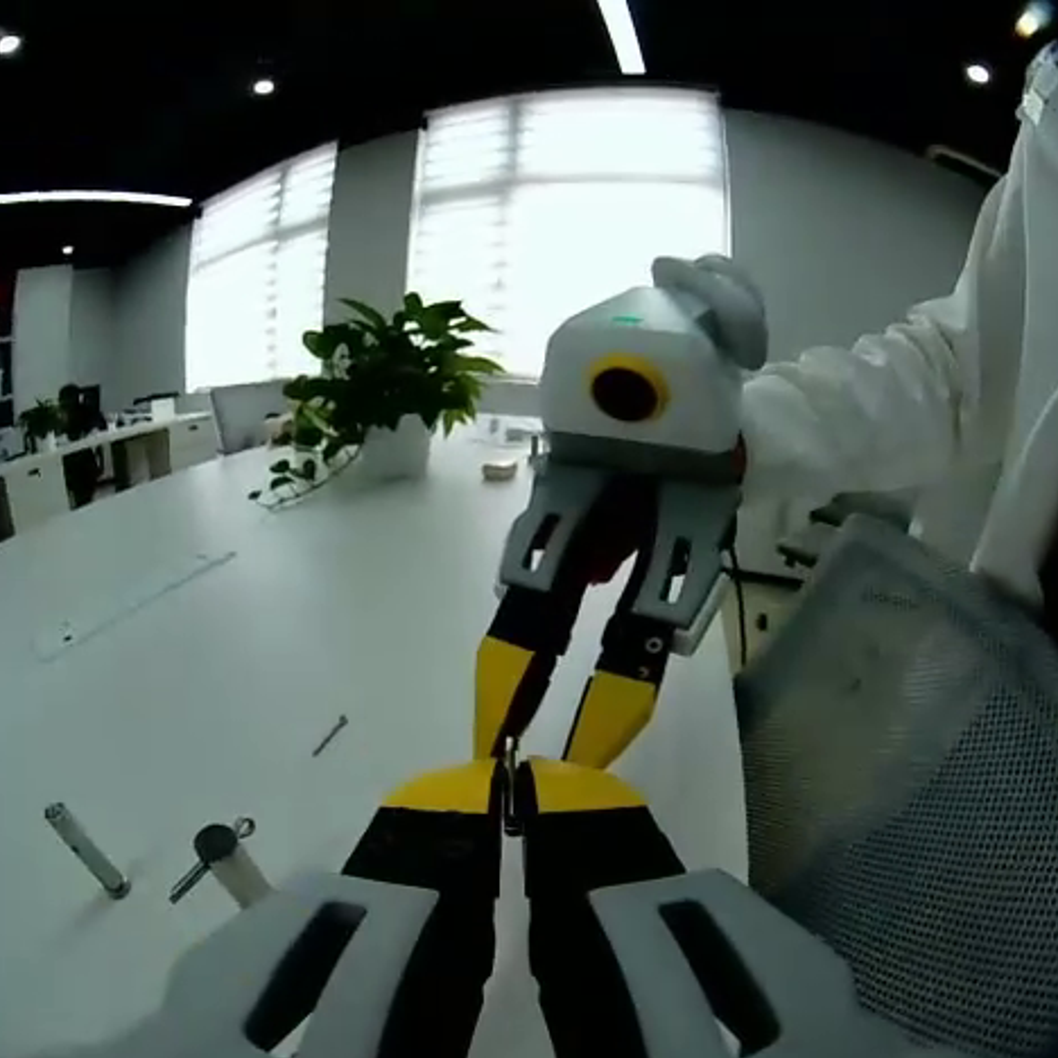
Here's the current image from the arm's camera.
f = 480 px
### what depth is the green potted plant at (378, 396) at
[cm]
81.7

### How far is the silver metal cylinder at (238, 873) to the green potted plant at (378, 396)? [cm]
80.6

